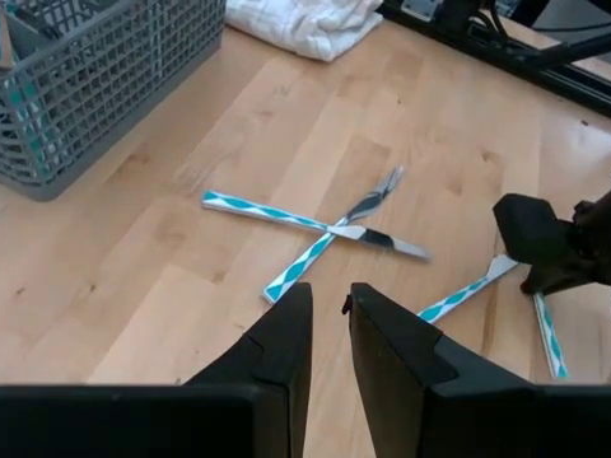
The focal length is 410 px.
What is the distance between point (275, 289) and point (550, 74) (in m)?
0.58

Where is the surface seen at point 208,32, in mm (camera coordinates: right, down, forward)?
(-113, -229, 477)

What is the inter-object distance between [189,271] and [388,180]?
241mm

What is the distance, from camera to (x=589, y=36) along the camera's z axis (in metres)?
0.65

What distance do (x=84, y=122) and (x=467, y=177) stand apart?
411 mm

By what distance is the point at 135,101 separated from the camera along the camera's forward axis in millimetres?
405

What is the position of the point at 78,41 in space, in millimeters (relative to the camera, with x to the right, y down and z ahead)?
(-167, -138, 297)

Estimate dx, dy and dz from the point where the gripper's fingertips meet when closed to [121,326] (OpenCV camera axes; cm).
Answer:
(-14.8, 5.4, 20.0)

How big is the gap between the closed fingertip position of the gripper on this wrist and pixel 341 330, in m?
0.25

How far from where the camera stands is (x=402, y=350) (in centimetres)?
6.9

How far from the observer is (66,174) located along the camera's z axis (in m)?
0.36

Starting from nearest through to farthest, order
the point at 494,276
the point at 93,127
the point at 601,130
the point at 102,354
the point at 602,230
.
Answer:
the point at 102,354
the point at 602,230
the point at 93,127
the point at 494,276
the point at 601,130

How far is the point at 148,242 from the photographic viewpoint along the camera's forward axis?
1.159 feet

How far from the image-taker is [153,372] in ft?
0.98

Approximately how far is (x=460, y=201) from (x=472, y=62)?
29.9cm

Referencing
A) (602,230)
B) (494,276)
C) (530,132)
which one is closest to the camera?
(602,230)

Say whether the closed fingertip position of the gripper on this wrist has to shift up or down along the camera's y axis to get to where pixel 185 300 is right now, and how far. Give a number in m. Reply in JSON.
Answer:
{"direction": "down", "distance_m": 0.038}

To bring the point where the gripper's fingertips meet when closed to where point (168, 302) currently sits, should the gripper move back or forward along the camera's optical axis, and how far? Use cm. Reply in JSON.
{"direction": "forward", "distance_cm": 21.9}

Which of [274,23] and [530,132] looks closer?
[274,23]

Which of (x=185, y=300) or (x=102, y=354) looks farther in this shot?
(x=185, y=300)

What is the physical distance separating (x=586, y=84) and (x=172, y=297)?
0.72 metres

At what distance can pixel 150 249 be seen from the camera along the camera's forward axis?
0.35 metres

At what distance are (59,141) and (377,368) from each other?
0.34 m

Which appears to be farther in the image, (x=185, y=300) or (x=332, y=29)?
(x=332, y=29)

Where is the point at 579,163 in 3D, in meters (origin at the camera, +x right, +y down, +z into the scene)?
(0.373, -0.089, 0.566)

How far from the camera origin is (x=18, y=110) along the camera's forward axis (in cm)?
28.0

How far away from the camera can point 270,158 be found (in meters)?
0.44
